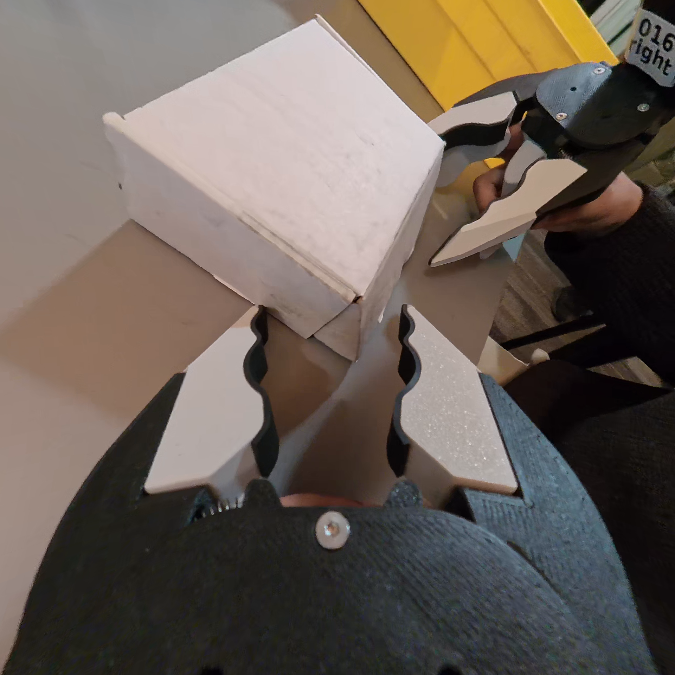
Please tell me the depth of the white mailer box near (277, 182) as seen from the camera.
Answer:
about 11.6 cm
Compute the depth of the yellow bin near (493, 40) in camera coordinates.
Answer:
about 26.4 cm
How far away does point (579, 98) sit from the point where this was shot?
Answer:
about 18.0 cm
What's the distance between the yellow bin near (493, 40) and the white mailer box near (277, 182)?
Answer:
about 31.1 cm
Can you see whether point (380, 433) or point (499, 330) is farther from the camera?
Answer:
point (499, 330)
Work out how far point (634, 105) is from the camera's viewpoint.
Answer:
about 17.1 cm
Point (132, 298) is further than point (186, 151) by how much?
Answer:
about 2.5 cm
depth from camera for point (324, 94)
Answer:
about 14.6 cm
